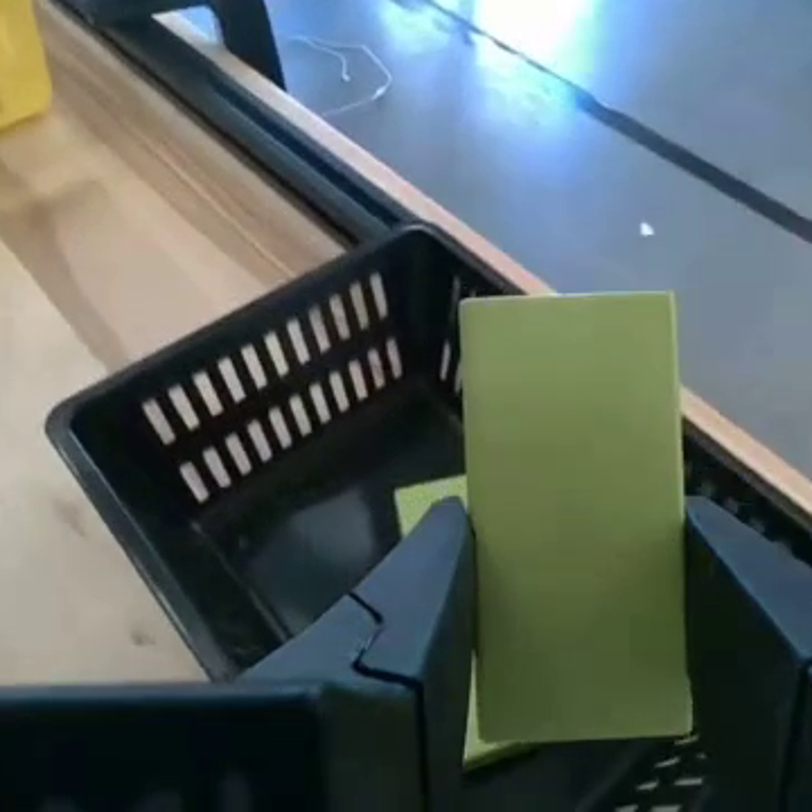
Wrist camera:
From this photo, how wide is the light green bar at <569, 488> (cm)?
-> 2.9 centimetres
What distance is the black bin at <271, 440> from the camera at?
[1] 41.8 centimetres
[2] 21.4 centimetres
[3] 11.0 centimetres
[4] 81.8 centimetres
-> 2
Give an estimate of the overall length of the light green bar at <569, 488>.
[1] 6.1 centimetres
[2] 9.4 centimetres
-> 1
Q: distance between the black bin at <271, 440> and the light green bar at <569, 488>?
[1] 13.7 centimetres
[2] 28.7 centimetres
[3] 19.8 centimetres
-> 1
